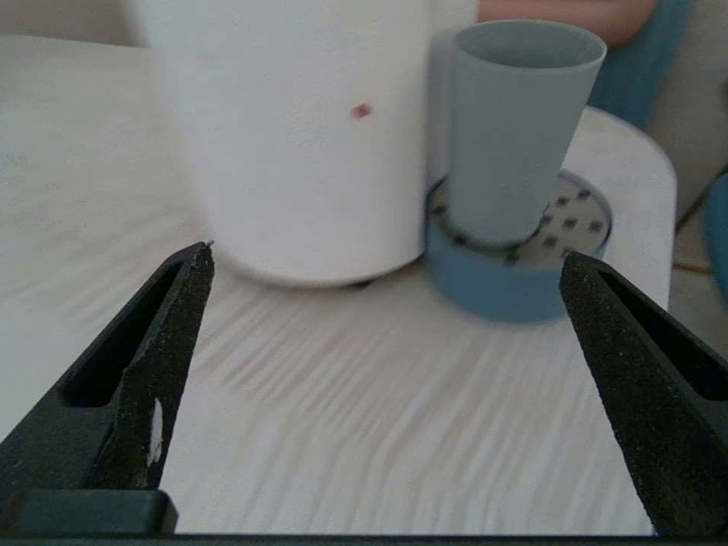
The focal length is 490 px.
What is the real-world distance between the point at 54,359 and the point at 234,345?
126 mm

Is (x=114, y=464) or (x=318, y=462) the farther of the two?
(x=318, y=462)

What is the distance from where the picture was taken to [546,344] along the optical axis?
0.311 meters

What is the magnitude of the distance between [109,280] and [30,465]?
1.164 ft

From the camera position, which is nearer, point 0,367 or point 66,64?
point 0,367

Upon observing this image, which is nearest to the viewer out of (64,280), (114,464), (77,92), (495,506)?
(114,464)

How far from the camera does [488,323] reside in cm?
32.8

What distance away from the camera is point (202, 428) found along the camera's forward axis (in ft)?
0.919

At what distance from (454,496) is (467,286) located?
5.26 inches

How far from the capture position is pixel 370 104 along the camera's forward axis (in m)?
0.265

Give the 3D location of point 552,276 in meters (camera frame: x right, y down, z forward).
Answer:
(0.111, 0.002, 0.297)

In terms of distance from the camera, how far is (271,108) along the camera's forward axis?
0.268m

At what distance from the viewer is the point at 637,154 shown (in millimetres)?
470

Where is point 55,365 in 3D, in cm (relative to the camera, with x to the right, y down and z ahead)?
(-20.9, 6.3, 32.1)

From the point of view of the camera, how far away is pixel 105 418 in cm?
7.6

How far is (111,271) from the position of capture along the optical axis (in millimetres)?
394

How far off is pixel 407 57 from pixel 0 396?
0.324 meters

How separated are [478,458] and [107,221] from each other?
385mm

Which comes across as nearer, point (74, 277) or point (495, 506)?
point (495, 506)

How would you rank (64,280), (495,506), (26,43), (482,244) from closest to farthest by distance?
(495,506) → (482,244) → (64,280) → (26,43)

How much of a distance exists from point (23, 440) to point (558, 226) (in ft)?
1.024

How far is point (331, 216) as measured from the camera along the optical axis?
0.313 meters

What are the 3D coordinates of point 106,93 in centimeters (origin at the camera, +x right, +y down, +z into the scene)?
(-36.6, -25.5, 68.2)
